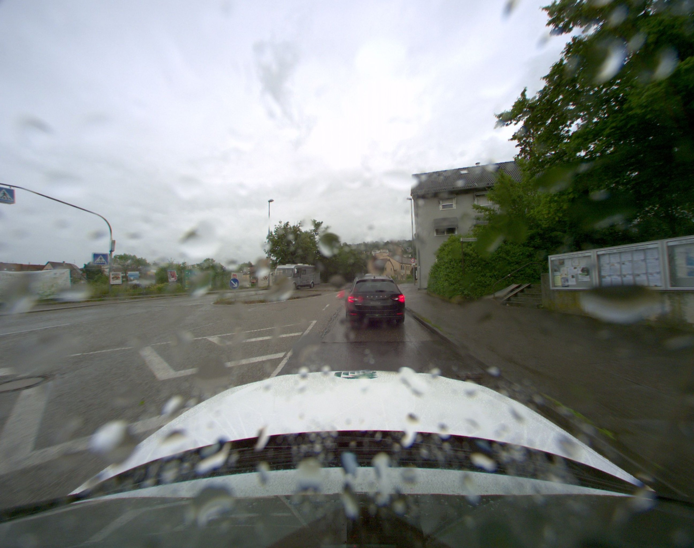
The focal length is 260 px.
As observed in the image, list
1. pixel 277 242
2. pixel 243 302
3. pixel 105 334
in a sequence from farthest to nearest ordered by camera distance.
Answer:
pixel 277 242 → pixel 243 302 → pixel 105 334

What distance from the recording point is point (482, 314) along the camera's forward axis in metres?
8.23

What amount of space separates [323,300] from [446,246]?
7.31 meters

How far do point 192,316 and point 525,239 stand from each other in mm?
15671

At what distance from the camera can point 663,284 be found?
553 centimetres

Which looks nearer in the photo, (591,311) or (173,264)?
(591,311)

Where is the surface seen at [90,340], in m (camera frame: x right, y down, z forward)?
(-6.18, 1.59, 6.14)

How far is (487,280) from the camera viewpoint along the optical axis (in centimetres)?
1153

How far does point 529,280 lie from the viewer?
11875mm

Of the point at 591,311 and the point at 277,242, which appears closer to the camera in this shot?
the point at 591,311

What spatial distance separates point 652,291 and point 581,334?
2177 millimetres

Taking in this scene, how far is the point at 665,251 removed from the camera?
557 cm

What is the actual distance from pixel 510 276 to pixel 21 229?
27184 millimetres

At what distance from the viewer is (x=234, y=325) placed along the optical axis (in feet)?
25.7

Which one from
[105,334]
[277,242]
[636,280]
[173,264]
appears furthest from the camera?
[277,242]

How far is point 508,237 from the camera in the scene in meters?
12.8

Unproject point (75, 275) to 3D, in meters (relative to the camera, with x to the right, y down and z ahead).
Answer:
(-18.15, 0.17, 17.03)

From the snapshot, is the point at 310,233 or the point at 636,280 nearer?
the point at 636,280

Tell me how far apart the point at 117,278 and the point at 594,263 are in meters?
25.4

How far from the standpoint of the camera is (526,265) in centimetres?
1201

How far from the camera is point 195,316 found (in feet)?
30.7

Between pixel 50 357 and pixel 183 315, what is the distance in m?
4.97

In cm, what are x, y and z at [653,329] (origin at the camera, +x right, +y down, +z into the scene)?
(644, 120, 553)
